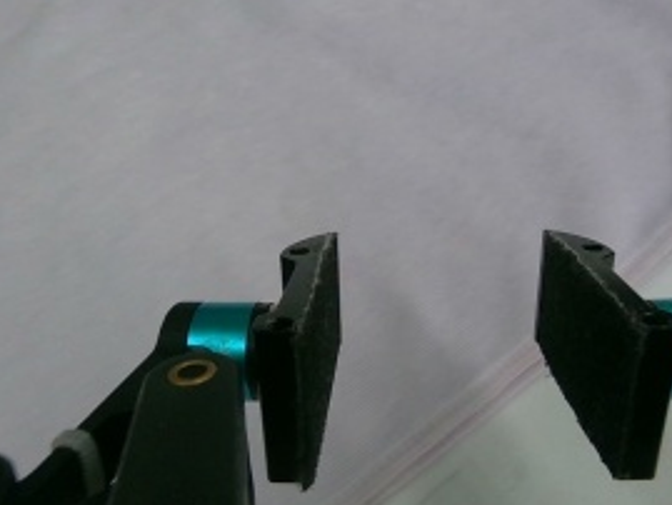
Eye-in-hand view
which is deeper the surface at [625, 111] or the surface at [365, 291]
Tell me briefly. Answer: I'd go with the surface at [625, 111].
Which is nearer to us in this shot, the towel at [166, 118] or the surface at [121, 266]? Tell me briefly. Answer: The surface at [121, 266] is nearer the lens.
Calculate the distance from the towel at [166, 118] to the surface at [151, 326]. Tell me briefly. Answer: It comes to 9.4cm.
Distance, the surface at [490, 196] to the surface at [625, 111]? Tell me briefly. Answer: The distance is about 6.9cm.
Can you tell how far the surface at [151, 326] is from the camera? Tell me briefly. Answer: Its depth is about 17.8cm.
Guess how far the surface at [490, 221] is from the lens. Tell me briefly. Answer: The surface at [490, 221] sits about 18.2cm away.
In this picture, how far from the camera is the surface at [490, 196]? Tell me briefly. Answer: 18.8cm.
What's the camera depth reading for the surface at [630, 276]? Tell me briefly. Answer: It's about 16.5cm away.
